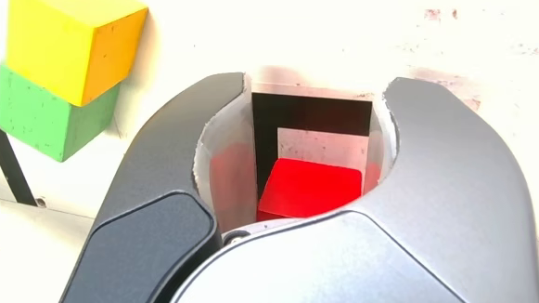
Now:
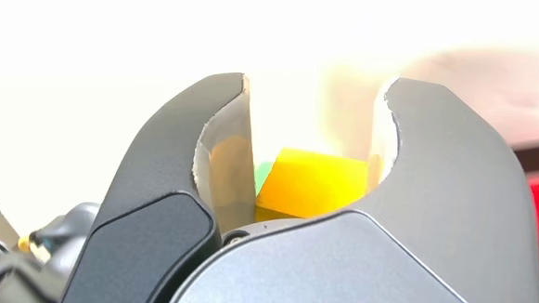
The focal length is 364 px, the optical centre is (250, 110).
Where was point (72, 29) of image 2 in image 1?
out of view
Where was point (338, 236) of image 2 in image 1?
on the gripper
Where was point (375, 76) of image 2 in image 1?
out of view
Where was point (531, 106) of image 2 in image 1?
[340, 53]
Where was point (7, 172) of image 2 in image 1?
out of view
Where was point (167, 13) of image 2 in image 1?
out of view
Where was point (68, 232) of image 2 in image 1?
out of view
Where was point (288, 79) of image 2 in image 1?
out of view
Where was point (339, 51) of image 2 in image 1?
out of view
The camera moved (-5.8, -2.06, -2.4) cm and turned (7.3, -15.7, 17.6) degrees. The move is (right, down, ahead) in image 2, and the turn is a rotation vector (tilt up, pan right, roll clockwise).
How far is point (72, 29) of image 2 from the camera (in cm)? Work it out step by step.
In image 1: out of view, so can't triangulate
Depth by eye ≈ 25.3 cm
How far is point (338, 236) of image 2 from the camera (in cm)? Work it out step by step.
In image 1: it moves with the camera, so can't triangulate
Depth by eye ≈ 5.8 cm
